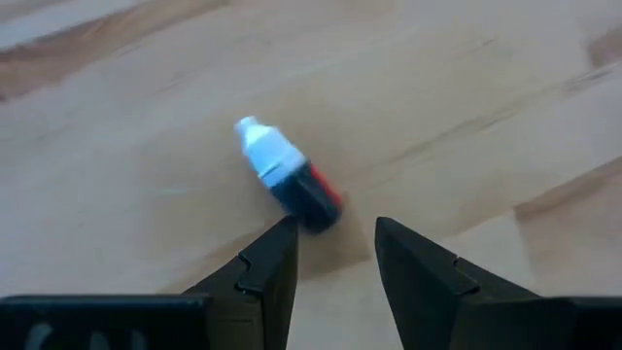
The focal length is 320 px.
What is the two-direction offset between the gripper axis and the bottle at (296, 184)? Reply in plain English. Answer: That's 1.6 centimetres to the left and 1.4 centimetres up.
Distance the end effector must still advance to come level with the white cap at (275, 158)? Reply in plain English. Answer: The white cap at (275, 158): 1.4 centimetres.
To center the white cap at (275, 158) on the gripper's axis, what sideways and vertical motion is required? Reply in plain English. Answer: You'd go 2.4 centimetres to the left and 2.2 centimetres up.
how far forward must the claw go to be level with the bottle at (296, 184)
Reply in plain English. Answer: It's 1.1 centimetres.
